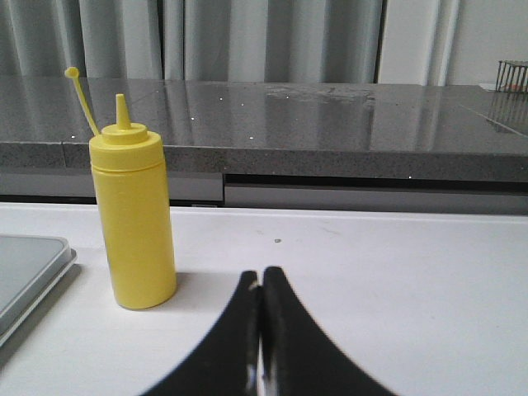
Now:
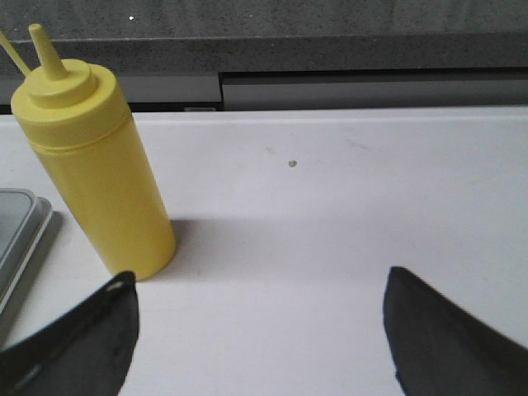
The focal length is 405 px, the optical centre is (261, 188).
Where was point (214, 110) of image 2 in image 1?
[215, 206]
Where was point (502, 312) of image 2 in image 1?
[447, 342]
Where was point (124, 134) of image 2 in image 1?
[159, 172]
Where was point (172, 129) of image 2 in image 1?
[181, 216]
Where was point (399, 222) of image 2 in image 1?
[363, 281]
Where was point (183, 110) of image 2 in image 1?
[190, 205]
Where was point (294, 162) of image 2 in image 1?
[279, 239]
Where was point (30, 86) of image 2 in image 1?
[106, 131]
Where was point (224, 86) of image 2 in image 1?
[226, 187]
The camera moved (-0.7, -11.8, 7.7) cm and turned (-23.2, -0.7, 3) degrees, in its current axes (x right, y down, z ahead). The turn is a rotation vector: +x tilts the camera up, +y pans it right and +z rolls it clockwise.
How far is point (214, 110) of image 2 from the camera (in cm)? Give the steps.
Match in image 1: (215, 206)
Lens distortion: small
Corrected for the turn = (215, 206) rotated by (23.2, 0.7, -3) degrees = (214, 38)
Shift in y = 38 − 110 = -72 px
Pixels from centre = 38 − 188 = -150 px
Depth = (focal length × move down − pixels from centre × move ahead) ÷ shift = (405 × (-11.8) − (-150) × 7.7) ÷ (-72) = (-4779 − (-1155)) ÷ (-72) = -3624 ÷ (-72) = 50.3 cm
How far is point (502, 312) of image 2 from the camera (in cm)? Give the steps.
Match in image 1: (447, 342)
Lens distortion: small
Corrected for the turn = (447, 342) rotated by (23.2, 0.7, -3) degrees = (445, 162)
Shift in y = 162 − 312 = -150 px
Pixels from centre = 162 − 188 = -26 px
Depth = (focal length × move down − pixels from centre × move ahead) ÷ shift = (405 × (-11.8) − (-26) × 7.7) ÷ (-150) = (-4779 − (-200.2)) ÷ (-150) = -4578.8 ÷ (-150) = 30.5 cm
